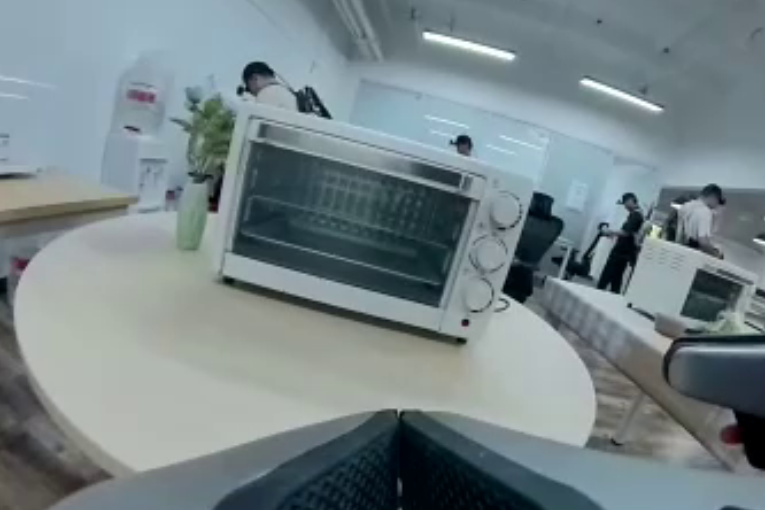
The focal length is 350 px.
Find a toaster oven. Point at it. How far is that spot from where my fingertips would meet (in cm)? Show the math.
Where the fingertips would meet: pixel (424, 405), depth ≈ 11.0 cm
Toaster oven: pixel (357, 221), depth ≈ 50.3 cm
Forward = object depth − fingertip depth = 50.3 − 11.0 = 39.3 cm
Right of the fingertips ≈ -7.2 cm
Down from the fingertips ≈ -8.8 cm
Distance = √(forward² + right² + down²) = √(39.3² + (-7.2)² + (-8.8)²) = 40.9 cm
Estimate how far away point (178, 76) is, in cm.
225.0
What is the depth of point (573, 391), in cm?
48.3
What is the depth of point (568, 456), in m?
0.073
